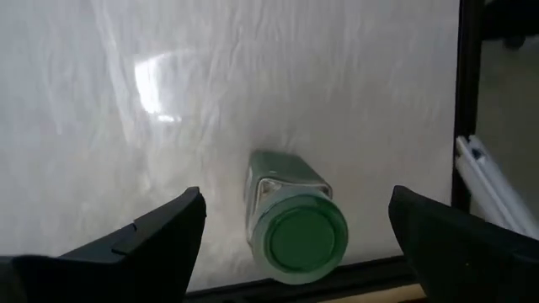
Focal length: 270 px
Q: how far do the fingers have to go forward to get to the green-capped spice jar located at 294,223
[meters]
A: ~0.021 meters.
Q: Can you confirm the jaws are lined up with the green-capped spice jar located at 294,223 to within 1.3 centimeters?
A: No.
